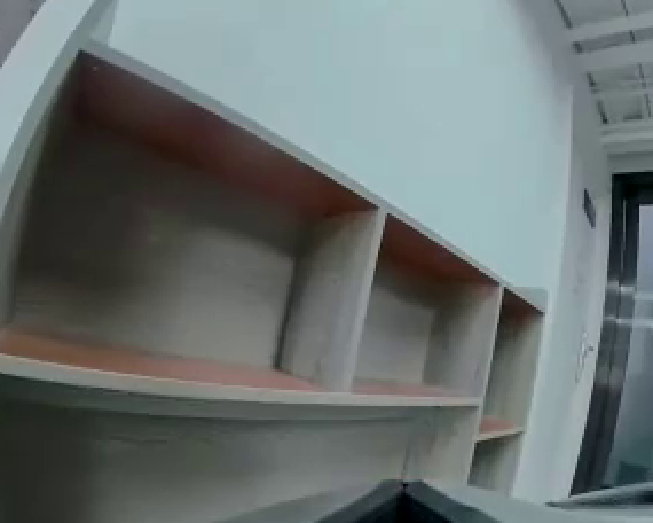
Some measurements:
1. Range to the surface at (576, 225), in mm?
About 1413 millimeters
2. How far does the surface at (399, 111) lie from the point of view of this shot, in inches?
About 23.3 inches
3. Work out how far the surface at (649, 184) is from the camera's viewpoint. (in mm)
About 1871 millimeters
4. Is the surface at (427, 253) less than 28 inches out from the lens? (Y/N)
Y
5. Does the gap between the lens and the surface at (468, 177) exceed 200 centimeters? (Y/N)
N
